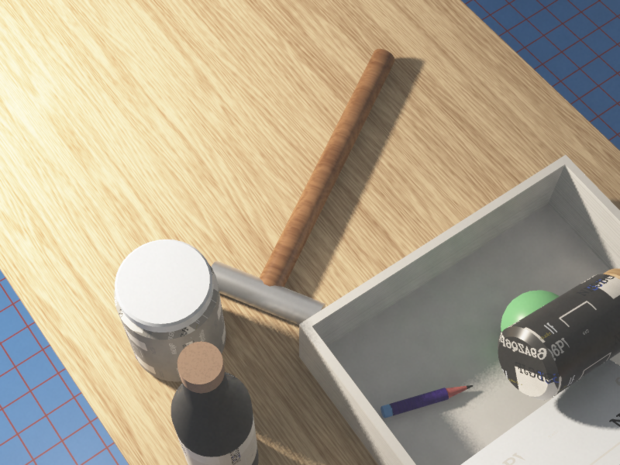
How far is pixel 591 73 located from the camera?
6.565 ft

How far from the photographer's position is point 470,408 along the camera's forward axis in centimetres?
87.2

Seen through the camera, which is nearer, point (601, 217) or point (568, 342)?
point (568, 342)

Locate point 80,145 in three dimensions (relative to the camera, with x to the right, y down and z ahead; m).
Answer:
(-0.234, -0.089, 1.005)

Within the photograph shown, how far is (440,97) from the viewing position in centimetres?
103.8

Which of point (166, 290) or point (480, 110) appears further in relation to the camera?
point (480, 110)

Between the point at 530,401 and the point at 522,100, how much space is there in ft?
1.09

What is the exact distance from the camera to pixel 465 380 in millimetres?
885

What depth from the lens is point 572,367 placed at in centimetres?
76.2

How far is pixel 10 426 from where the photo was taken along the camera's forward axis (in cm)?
163.8

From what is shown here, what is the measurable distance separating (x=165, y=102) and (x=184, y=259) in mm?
279

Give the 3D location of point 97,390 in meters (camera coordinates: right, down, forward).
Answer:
(-0.190, 0.141, 0.880)

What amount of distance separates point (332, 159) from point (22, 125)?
32.4cm

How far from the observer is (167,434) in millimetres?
862

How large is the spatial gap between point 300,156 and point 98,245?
0.22m

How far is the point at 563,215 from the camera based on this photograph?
3.145ft

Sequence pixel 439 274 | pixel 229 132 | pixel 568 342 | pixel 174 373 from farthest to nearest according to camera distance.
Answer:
pixel 229 132, pixel 439 274, pixel 174 373, pixel 568 342
